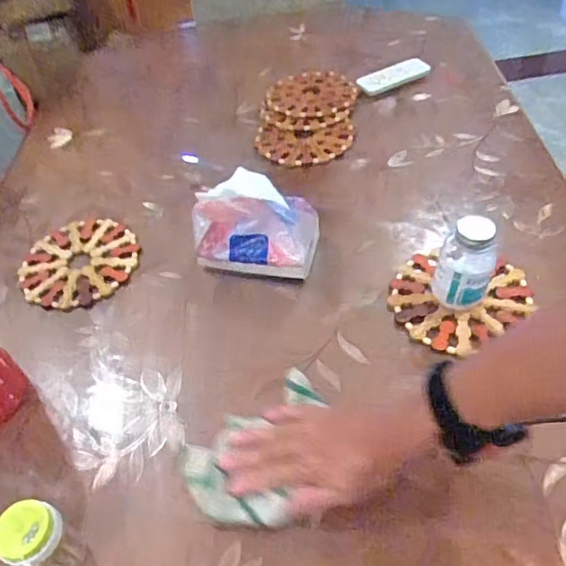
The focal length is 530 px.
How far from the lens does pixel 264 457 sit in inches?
19.68

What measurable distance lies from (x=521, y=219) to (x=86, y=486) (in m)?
0.611

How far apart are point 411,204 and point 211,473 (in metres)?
0.464

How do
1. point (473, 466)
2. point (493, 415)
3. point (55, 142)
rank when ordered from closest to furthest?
point (493, 415) < point (473, 466) < point (55, 142)

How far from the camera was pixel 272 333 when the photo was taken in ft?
1.999

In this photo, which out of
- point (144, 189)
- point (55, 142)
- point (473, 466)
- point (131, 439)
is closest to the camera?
point (473, 466)

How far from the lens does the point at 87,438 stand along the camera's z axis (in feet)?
1.805

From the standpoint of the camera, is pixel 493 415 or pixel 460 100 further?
pixel 460 100

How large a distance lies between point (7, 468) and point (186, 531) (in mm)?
208

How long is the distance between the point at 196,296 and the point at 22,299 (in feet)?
0.772

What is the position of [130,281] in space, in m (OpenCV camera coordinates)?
(-0.202, -0.002, 0.698)

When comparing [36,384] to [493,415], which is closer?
[493,415]

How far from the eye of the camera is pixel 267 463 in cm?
49.6

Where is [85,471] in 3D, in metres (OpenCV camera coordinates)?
(-0.198, 0.189, 0.528)

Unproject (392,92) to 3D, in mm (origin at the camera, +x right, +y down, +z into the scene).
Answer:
(200, -349, 961)

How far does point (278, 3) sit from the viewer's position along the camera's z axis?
168.9 cm

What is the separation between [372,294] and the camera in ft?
2.112

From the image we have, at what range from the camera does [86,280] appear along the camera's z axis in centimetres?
70.4

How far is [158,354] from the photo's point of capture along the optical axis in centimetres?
61.4

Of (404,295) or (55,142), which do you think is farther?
(55,142)

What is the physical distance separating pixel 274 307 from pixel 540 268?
0.324 m

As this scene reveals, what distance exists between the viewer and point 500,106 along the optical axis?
0.898 metres

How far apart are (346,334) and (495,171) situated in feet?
1.234
